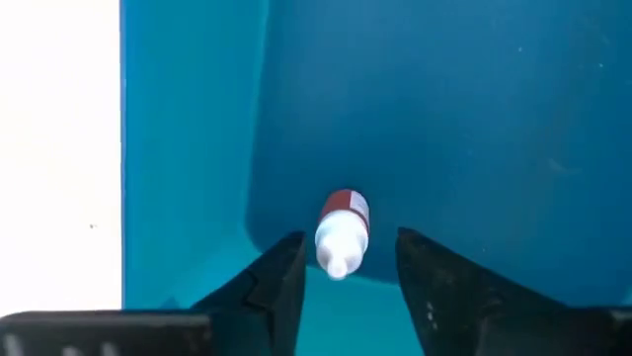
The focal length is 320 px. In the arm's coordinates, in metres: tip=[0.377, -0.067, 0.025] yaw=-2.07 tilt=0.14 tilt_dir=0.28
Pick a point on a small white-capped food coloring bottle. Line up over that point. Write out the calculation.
Small white-capped food coloring bottle: at (341, 233)
Where the gripper would land: (348, 237)
Error right in the image ≈ -0.002 m
Error up in the image ≈ 0.007 m
Image right, in the arm's axes = (cos(yaw), sin(yaw)) = (cos(-2.07), sin(-2.07)) = (-0.479, -0.878)
Image up, in the arm's axes = (-sin(yaw), cos(yaw)) = (0.878, -0.479)
Move = error right × image right + error up × image up = -0.002 × (-0.479, -0.878) + 0.007 × (0.878, -0.479) = (0.007, -0.002) m
Goal = tip + move = (0.377, -0.067) + (0.007, -0.002) = (0.384, -0.069) m
Length of the move = √(0.007² + (-0.002)²) = 0.007 m
Lined up before the move (within 0.02 m)? 0.007 < 0.02, so yes
